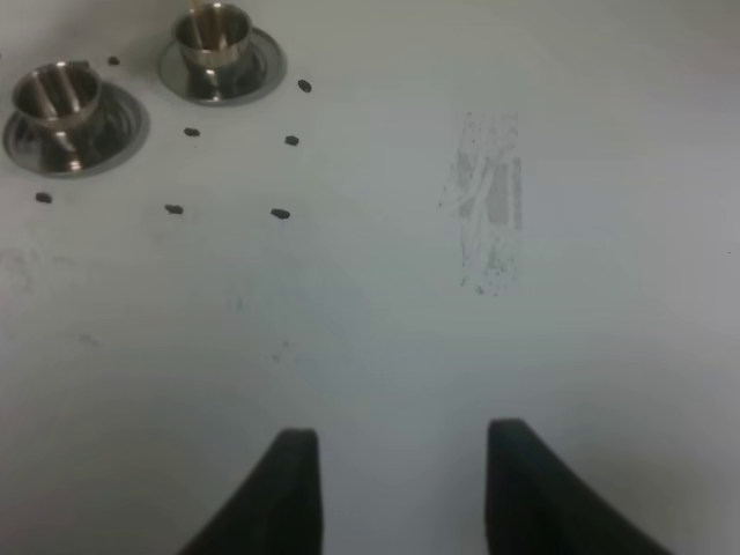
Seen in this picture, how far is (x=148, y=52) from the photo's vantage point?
561 mm

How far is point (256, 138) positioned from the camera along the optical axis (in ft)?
1.662

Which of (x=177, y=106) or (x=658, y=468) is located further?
(x=177, y=106)

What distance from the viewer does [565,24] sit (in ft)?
1.923

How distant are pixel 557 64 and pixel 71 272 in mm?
388

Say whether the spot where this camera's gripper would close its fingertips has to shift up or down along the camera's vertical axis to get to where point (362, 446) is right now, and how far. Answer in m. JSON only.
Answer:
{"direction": "down", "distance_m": 0.059}

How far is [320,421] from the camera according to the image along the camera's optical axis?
0.380m

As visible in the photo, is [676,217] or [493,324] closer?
[493,324]

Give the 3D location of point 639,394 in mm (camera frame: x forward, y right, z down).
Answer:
(392, 148, 64)

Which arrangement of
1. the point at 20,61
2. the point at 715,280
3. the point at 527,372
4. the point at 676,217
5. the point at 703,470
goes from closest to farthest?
the point at 703,470 < the point at 527,372 < the point at 715,280 < the point at 676,217 < the point at 20,61

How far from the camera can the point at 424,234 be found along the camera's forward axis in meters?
0.456

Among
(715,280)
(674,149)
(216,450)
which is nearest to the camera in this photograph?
(216,450)

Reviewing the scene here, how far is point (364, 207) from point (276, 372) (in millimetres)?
133

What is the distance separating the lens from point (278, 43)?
570 millimetres

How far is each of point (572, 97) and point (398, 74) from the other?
13.3 cm

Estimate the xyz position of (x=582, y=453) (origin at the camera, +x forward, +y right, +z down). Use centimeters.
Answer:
(37.2, 11.0, 9.2)

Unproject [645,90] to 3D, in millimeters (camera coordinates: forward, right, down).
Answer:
(538, 207, -142)

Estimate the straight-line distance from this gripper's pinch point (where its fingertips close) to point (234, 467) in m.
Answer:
0.264

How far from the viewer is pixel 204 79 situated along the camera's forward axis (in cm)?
52.4

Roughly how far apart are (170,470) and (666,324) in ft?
1.210

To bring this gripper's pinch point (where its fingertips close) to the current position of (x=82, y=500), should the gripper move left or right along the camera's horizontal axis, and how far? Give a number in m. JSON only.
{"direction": "left", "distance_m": 0.040}

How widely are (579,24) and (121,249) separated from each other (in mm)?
405

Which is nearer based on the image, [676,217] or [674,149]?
[676,217]

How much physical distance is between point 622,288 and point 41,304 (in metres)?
0.349

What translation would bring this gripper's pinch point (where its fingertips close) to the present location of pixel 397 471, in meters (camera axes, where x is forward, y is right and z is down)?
(0.245, 0.010, 0.070)

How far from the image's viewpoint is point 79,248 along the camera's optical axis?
447mm

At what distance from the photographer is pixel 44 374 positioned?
1.296 ft
